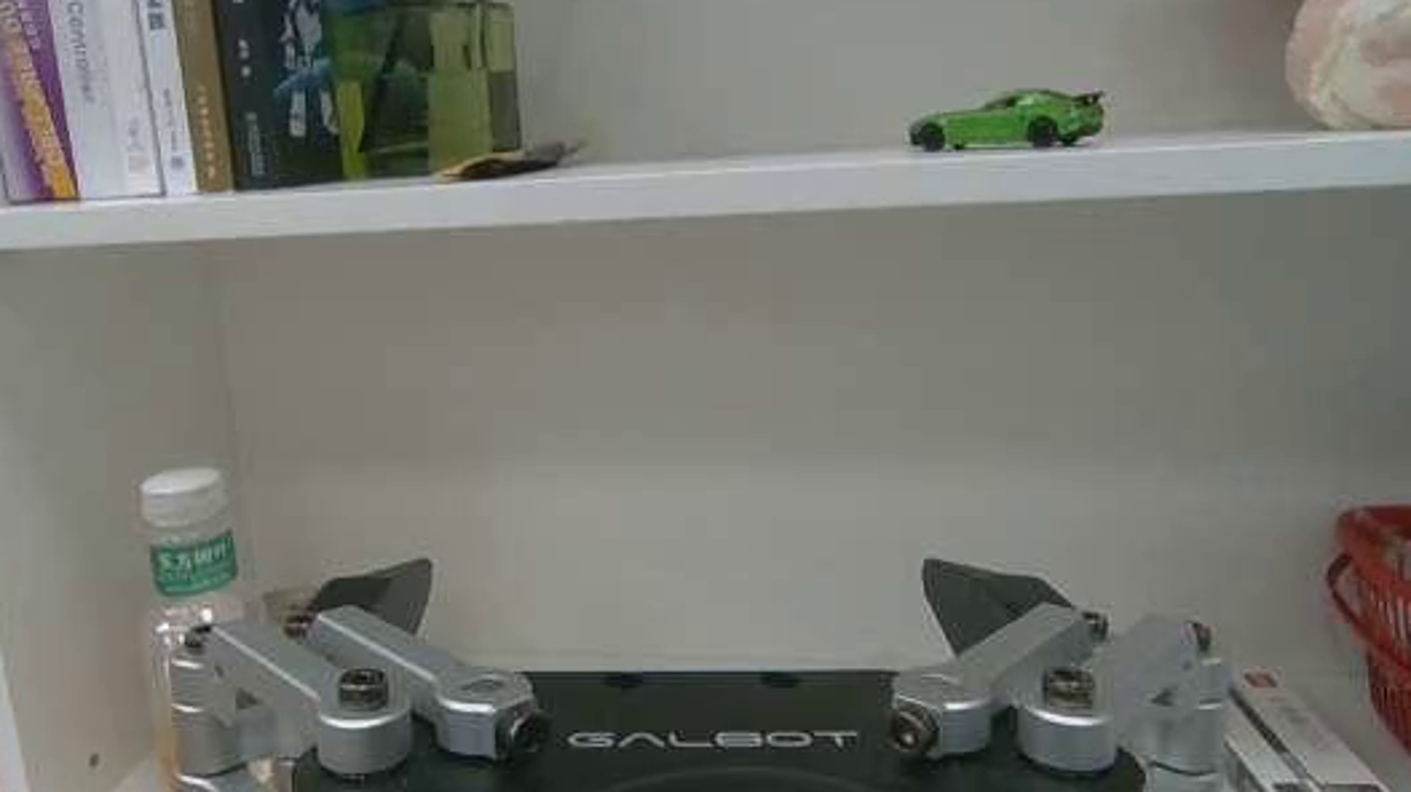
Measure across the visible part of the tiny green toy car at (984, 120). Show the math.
Physical size ≈ 8.0 cm
Endpoints: (910, 123), (1103, 116)
Size in pixels = √((1103 - 910)² + (123 - 116)²) = 193 px
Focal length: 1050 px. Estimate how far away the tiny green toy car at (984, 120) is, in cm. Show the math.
Depth = focal length × physical size / size in pixels = 1050 × 8.0 / 193 = 43.5 cm
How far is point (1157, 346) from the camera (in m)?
0.634
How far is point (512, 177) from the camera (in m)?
0.482
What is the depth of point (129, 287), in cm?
64.5
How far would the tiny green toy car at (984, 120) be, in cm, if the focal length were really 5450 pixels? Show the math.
Depth = focal length × physical size / size in pixels = 5450 × 8.0 / 193 = 225.9 cm
